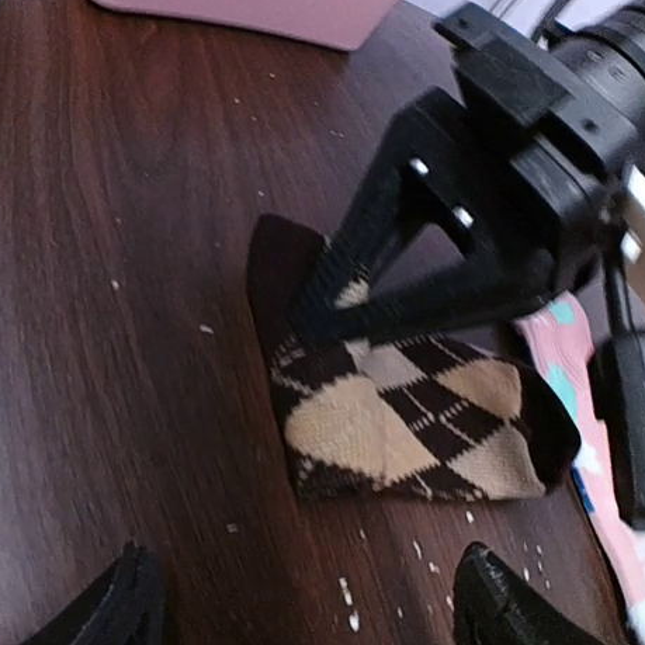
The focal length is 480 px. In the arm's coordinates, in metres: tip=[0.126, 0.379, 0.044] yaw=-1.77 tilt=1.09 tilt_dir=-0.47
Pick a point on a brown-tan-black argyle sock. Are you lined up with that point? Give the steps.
Brown-tan-black argyle sock: at (430, 418)
Where the gripper would land, going straight down: (245, 580)
Error right in the picture ≈ 0.071 m
Error up in the picture ≈ 0.061 m
Picture right, in the arm's axes = (cos(yaw), sin(yaw)) = (cos(-1.77), sin(-1.77)) = (-0.198, -0.980)
Picture up, in the arm's axes = (-sin(yaw), cos(yaw)) = (0.980, -0.198)
Move = error right × picture right + error up × picture up = 0.071 × (-0.198, -0.980) + 0.061 × (0.980, -0.198) = (0.046, -0.082) m
Goal = tip + move = (0.126, 0.379) + (0.046, -0.082) = (0.172, 0.297) m
Distance to move = √(0.046² + (-0.082)²) = 0.094 m
Lined up (within 0.02 m)? 0.094 ≥ 0.02, so no
